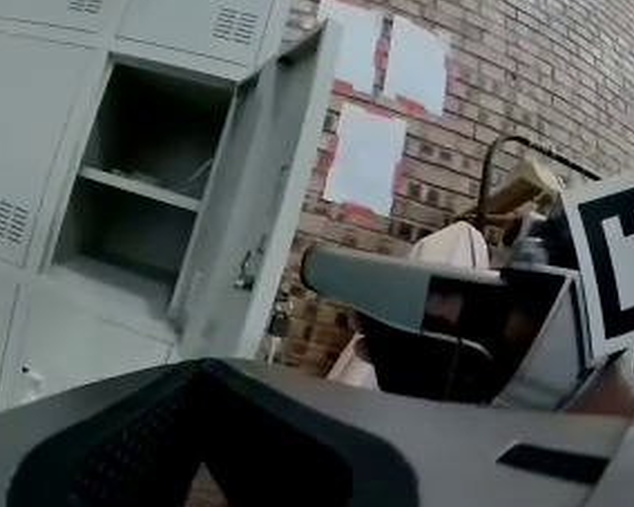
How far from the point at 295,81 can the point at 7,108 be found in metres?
0.520

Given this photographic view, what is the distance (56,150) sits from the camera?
0.426 m

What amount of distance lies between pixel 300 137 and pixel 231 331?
19.8 cm

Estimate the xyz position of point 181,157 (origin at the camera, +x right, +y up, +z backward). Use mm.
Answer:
(-326, 235, -757)

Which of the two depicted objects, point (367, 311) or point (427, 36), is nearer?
point (367, 311)

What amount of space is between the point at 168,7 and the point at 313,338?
928mm

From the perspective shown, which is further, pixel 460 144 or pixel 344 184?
pixel 460 144

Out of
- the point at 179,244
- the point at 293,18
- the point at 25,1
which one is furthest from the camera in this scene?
the point at 293,18

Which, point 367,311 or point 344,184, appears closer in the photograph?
point 367,311

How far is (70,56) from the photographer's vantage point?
0.409m

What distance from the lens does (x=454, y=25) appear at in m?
1.065

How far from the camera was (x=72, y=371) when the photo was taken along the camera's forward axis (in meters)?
0.478

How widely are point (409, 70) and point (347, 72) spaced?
221 millimetres

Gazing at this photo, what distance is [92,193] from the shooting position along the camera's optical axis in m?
0.592

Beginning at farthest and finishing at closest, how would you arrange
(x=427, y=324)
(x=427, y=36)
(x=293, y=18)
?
(x=427, y=36) → (x=293, y=18) → (x=427, y=324)

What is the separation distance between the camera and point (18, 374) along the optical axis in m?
0.451

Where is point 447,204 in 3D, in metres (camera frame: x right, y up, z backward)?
(0.420, 0.146, -1.100)

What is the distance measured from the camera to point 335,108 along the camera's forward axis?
38.20 inches

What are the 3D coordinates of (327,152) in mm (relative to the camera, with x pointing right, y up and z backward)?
(37, 290, -975)

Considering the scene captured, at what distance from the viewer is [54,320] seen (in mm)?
459

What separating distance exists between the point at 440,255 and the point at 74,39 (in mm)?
888

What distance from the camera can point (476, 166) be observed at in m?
1.121

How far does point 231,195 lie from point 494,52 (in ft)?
4.061
